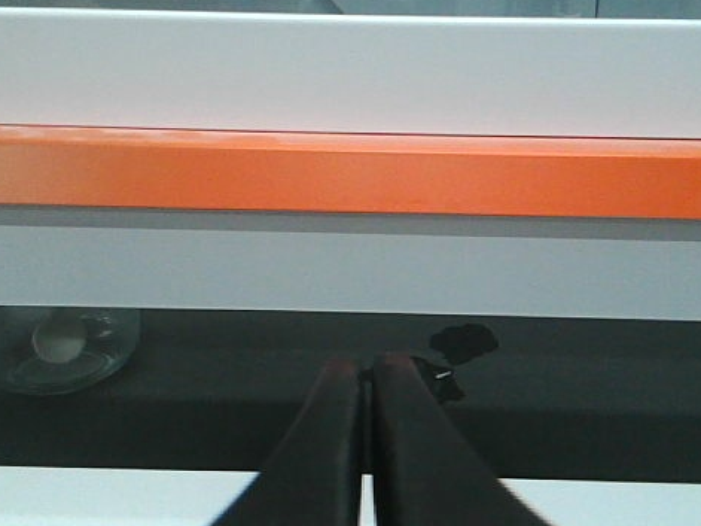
| estimated 3D distance, the dark table at (600, 409) to the jar at (51, 349) | 29.4 centimetres |
| farther from camera (the surface at (624, 157) vs the jar at (51, 349)) | the jar at (51, 349) |
| the surface at (218, 493) ↔ the surface at (612, 54) distance | 20.2 centimetres |
| distance from camera to the surface at (612, 54) | 22.2 centimetres |
